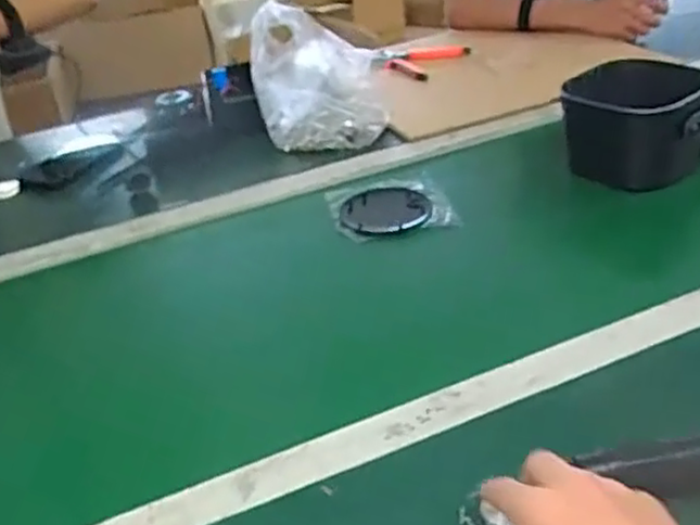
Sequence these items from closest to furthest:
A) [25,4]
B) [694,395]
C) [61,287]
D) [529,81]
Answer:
[694,395] < [61,287] < [25,4] < [529,81]

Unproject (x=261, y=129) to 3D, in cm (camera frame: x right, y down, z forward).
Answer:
(-12.0, -17.9, 100.7)

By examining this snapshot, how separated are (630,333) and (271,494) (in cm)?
31.5

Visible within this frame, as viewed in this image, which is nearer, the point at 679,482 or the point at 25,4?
the point at 679,482

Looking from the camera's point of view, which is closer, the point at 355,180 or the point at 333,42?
the point at 355,180

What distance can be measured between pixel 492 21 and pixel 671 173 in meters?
0.666

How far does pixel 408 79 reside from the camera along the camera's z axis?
115.0 cm

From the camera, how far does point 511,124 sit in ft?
3.248

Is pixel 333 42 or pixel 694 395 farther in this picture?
pixel 333 42

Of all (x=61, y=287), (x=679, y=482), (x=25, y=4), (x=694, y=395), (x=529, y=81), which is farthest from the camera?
(x=529, y=81)

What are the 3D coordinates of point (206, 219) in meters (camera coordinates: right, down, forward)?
(-0.169, -0.051, 0.884)

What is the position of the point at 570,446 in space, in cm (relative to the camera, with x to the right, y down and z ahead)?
(15.3, 12.8, 52.3)

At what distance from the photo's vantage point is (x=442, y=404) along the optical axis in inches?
22.51

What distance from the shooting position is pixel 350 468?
52.7cm

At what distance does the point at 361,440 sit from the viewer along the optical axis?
54.6 centimetres

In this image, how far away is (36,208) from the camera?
97.2cm

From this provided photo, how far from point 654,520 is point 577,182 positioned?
578 mm

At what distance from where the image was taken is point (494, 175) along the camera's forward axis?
888 mm

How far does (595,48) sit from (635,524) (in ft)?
3.261

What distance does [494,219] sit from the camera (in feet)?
2.848

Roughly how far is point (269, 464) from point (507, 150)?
0.508 m

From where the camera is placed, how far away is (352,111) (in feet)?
3.390
